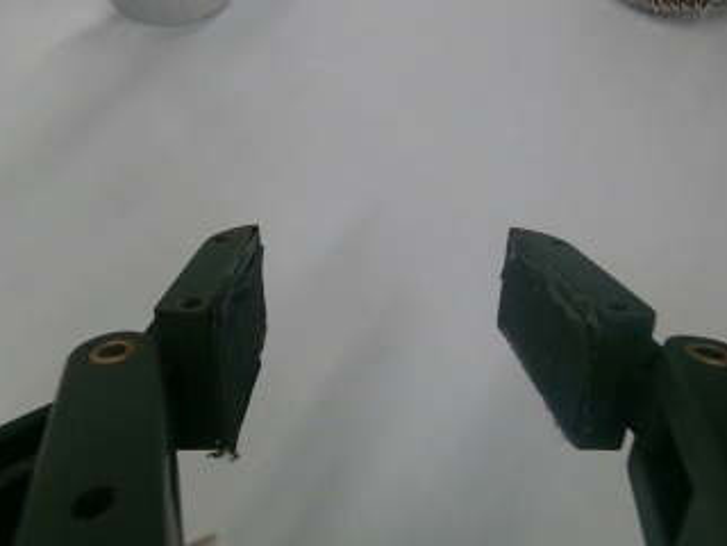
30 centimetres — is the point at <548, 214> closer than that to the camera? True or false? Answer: True.
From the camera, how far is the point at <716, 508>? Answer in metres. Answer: Around 0.053 metres.
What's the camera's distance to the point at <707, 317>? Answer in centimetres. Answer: 19.1 centimetres from the camera.
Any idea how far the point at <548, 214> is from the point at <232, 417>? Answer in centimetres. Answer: That's roughly 15.9 centimetres.
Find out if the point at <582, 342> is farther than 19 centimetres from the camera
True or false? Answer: False.
